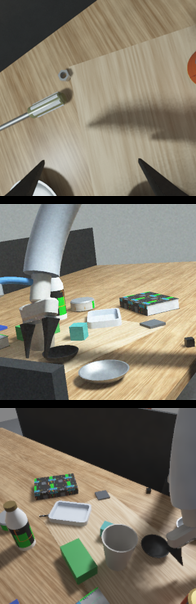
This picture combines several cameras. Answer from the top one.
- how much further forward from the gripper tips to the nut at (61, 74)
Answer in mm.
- 89 mm more.
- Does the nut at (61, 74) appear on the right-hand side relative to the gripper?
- no
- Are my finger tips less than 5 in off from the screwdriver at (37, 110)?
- yes
